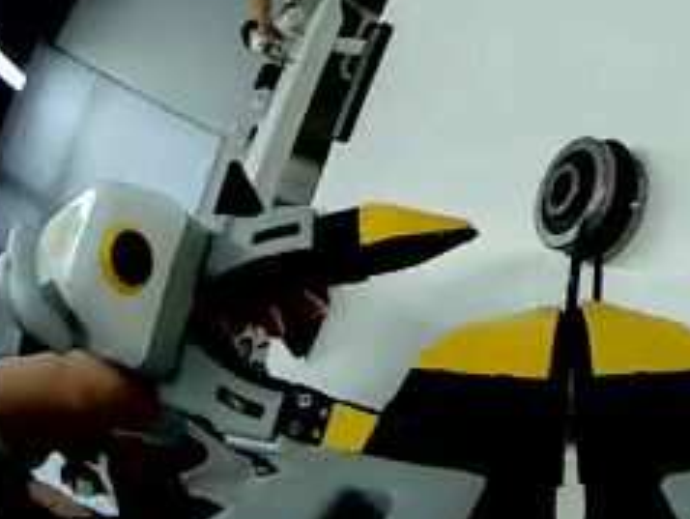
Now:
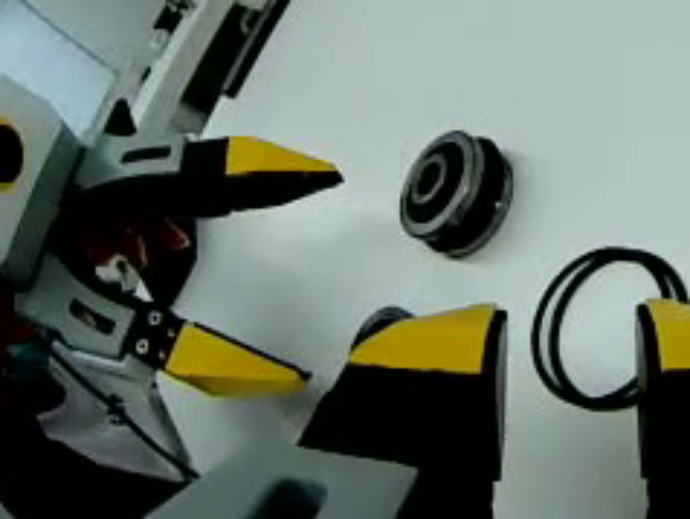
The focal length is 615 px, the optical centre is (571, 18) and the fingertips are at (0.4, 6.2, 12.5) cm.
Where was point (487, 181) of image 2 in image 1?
[621, 183]
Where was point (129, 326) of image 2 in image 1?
[278, 409]
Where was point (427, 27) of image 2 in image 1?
[533, 42]
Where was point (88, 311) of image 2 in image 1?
[235, 397]
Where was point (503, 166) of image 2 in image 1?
[635, 167]
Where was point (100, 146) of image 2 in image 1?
[227, 230]
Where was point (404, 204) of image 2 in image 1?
[538, 216]
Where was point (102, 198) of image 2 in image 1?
[236, 280]
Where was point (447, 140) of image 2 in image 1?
[575, 148]
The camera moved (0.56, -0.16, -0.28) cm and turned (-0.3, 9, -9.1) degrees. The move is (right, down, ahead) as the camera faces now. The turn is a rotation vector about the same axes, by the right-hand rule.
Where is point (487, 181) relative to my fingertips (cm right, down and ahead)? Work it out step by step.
Same point in image 1: (621, 183)
Lens distortion: too large to triangulate
Depth ~ 19.5 cm
Right of the camera = (x - centre x) * depth / focal length = (487 - 571) * 19.5 / 615 = -2.7 cm
Down from the camera = (y - centre y) * depth / focal length = (181 - 18) * 19.5 / 615 = 5.2 cm
Offset = (right, down, depth) - fingertips = (-2.7, 5.2, 19.5) - (0.4, 6.2, 12.5) = (-3.1, -1.0, 7.0) cm
Would the fingertips close on that exact spot? no
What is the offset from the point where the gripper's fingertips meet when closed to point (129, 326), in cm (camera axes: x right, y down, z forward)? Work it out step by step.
Same point in image 1: (278, 409)
Lens distortion: too large to triangulate
Depth ~ 15.7 cm
Right of the camera ~ -15.8 cm
Down from the camera ~ 11.0 cm
Offset = (right, down, depth) - fingertips = (-15.8, 11.0, 15.7) - (0.4, 6.2, 12.5) = (-16.2, 4.8, 3.2) cm
Would the fingertips close on that exact spot? no
